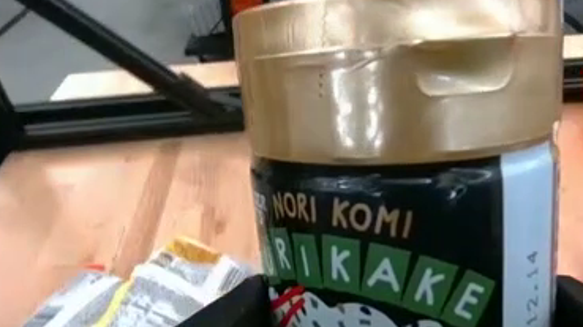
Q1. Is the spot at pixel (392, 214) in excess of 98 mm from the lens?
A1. No.

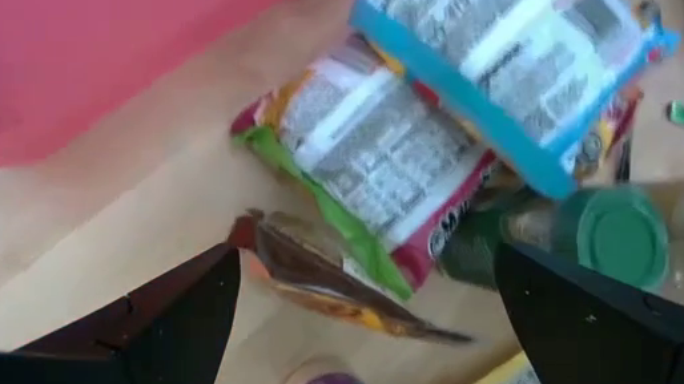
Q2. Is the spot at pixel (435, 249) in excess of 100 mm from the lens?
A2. Yes.

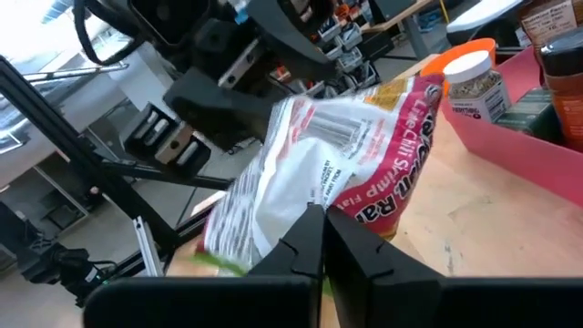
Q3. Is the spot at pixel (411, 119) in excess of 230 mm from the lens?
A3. No.

